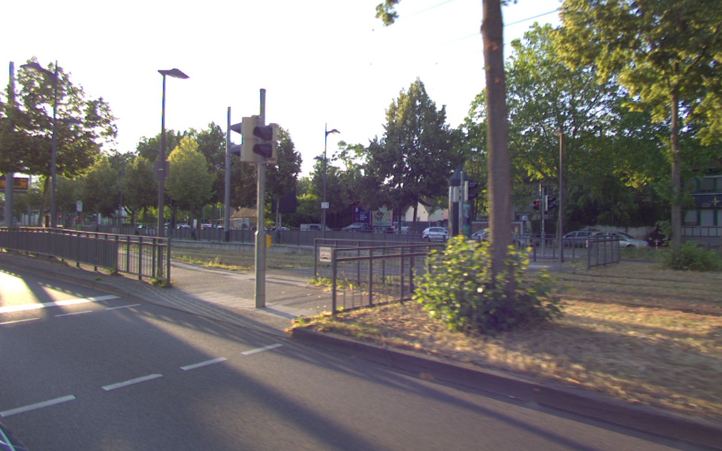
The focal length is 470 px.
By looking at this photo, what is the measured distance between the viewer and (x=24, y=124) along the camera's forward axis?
17877 millimetres

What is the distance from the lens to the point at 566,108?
27.9m

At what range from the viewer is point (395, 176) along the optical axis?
33.4m

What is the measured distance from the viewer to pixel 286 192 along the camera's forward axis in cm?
2782

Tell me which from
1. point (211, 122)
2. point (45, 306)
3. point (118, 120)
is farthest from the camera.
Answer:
point (211, 122)

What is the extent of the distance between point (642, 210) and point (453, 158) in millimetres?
19306

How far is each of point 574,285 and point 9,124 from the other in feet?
69.2

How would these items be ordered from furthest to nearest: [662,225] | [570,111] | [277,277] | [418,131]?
[418,131] → [570,111] → [662,225] → [277,277]

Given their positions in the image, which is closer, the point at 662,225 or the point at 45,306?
the point at 45,306

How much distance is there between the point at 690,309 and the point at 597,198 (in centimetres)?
3483

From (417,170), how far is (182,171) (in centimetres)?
1618

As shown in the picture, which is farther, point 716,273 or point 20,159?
point 20,159

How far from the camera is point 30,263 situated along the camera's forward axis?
620 inches

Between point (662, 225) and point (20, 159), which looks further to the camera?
point (20, 159)

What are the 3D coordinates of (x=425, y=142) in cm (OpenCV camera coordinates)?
(451, -552, 3206)

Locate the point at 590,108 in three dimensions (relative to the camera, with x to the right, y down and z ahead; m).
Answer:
(13.62, -6.75, 27.13)

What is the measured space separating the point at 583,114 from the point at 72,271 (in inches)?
1037

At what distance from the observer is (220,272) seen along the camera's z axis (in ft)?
43.8

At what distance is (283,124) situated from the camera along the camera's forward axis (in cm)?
2758

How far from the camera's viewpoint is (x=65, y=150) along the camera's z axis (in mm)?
19068

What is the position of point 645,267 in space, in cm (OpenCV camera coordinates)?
(871, 124, 1409)

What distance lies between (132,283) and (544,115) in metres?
25.1

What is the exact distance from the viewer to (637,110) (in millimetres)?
14954
